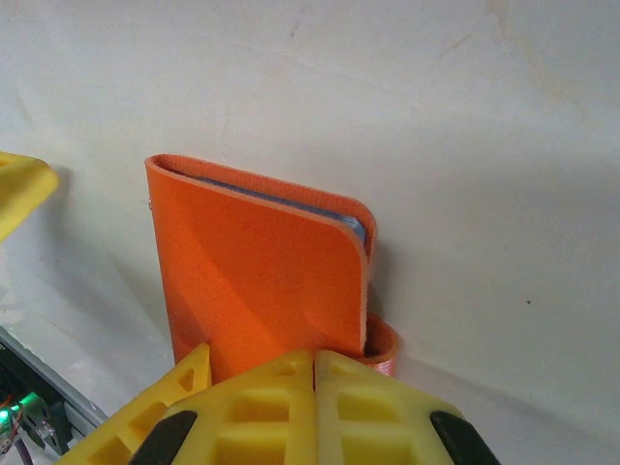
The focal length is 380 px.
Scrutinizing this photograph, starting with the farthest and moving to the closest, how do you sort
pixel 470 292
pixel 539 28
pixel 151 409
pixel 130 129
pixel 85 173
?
pixel 85 173
pixel 130 129
pixel 151 409
pixel 470 292
pixel 539 28

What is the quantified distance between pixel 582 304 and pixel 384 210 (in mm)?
42

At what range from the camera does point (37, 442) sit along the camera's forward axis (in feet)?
1.114

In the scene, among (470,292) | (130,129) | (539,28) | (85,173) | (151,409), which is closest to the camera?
(539,28)

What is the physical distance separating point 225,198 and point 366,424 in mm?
60

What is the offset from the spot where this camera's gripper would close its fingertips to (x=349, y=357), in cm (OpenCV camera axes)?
(0.9, -0.3, -0.1)

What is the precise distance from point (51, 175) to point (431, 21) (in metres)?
0.151

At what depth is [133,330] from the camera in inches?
6.99

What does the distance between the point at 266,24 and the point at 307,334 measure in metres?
0.074

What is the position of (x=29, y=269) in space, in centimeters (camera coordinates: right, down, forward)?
(-16.5, 2.2, 22.3)

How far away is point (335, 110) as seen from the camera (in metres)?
0.085

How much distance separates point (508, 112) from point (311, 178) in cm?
4.5

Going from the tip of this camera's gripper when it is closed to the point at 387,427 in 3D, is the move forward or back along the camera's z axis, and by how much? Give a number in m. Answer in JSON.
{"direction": "back", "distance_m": 0.034}

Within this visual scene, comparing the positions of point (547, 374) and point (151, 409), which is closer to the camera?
point (547, 374)

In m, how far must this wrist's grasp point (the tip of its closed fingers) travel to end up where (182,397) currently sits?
0.043

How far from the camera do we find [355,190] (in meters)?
0.089

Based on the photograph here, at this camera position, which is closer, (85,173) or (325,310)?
(325,310)

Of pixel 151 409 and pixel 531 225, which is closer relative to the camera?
pixel 531 225

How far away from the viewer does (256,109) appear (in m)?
0.096

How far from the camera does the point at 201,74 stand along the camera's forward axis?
101 mm

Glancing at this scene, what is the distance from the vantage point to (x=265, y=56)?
89 mm

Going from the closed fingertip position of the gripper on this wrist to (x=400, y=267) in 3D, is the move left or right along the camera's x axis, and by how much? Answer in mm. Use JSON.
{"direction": "right", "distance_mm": 20}

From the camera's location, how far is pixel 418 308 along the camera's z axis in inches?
3.60

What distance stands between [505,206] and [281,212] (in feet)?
0.151

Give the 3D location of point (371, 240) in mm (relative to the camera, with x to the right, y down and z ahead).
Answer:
(15, 2, 90)

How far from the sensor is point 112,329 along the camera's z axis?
19.0 centimetres

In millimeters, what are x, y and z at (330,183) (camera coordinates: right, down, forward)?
(5, -12, 92)
